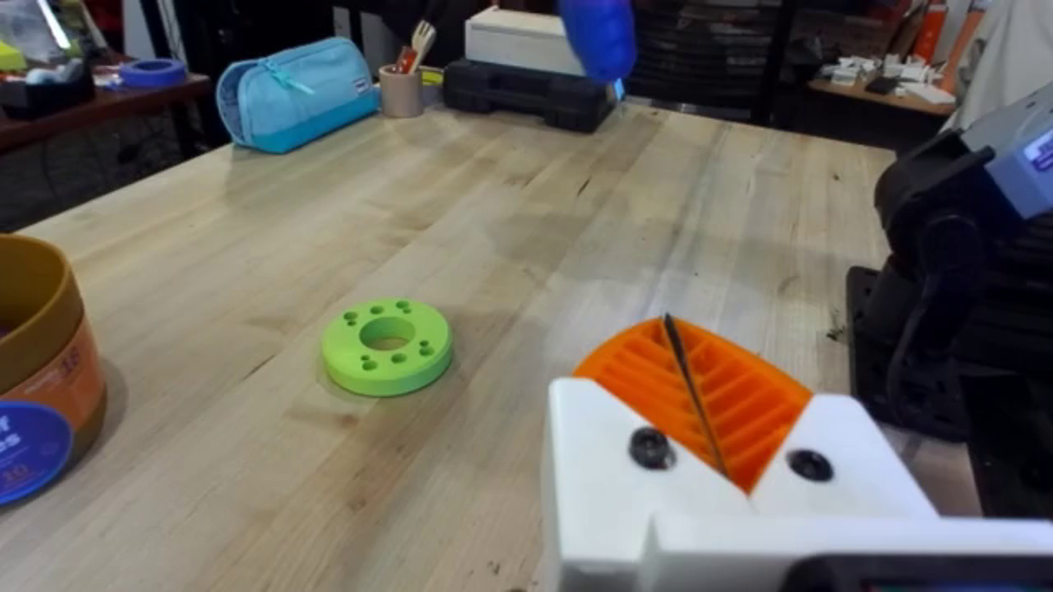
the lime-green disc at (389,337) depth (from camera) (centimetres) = 43
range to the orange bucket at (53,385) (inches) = 12
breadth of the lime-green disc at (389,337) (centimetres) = 9
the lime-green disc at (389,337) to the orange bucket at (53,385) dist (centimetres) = 19
